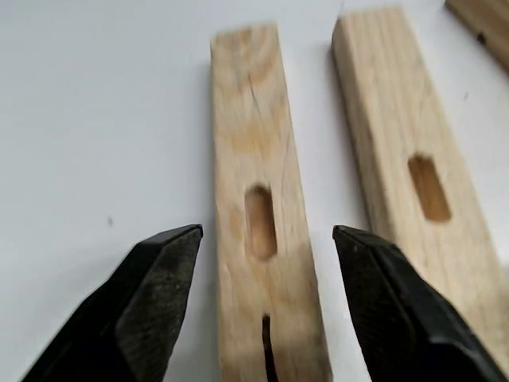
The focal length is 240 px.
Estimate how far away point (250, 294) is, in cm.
8.6
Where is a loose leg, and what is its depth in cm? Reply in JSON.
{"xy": [253, 152], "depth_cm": 10.4}
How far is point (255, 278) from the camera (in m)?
0.088
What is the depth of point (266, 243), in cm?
9.5
